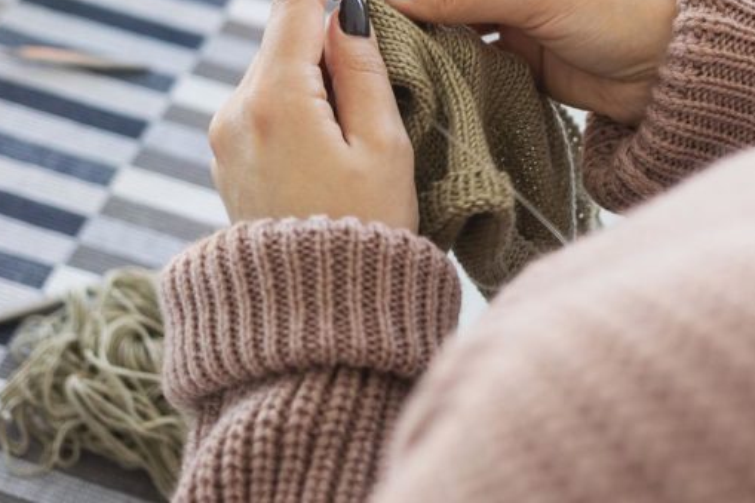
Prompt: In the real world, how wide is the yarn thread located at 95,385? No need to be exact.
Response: approx. 9 centimetres

